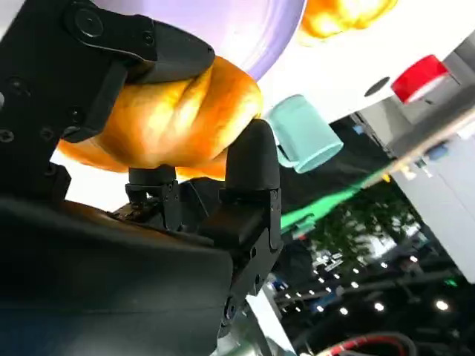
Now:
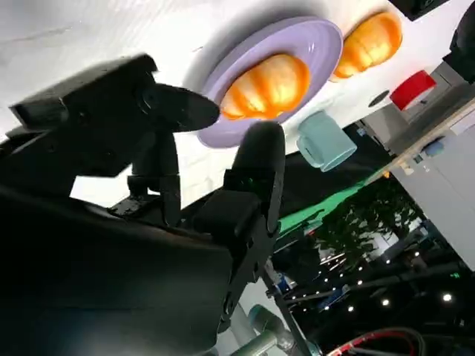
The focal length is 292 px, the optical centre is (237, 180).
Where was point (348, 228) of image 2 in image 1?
[344, 231]
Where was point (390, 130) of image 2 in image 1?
[391, 129]
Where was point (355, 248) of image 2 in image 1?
[350, 252]
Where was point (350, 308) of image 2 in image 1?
[343, 311]
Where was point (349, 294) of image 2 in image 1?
[344, 296]
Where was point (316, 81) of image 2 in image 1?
[277, 39]
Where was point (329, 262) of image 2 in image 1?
[325, 263]
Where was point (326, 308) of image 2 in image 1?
[320, 309]
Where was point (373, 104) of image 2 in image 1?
[370, 93]
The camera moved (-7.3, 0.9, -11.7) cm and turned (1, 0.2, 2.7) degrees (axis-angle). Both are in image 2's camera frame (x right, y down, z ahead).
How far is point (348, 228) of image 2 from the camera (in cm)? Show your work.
Same point in image 1: (344, 231)
Lens distortion: small
Without the rotation = (344, 231) rotated by (-1, -0.2, -2.7) degrees = (346, 231)
Shift in y = 231 - 228 = 3 px, too small to triangulate
Depth by eye: about 429.9 cm
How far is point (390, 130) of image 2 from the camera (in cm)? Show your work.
Same point in image 1: (391, 129)
Lens distortion: small
Without the rotation = (391, 129) rotated by (-1, -0.2, -2.7) degrees = (387, 127)
Shift in x = 387 - 390 = -3 px, too small to triangulate
Depth by eye: about 210.1 cm
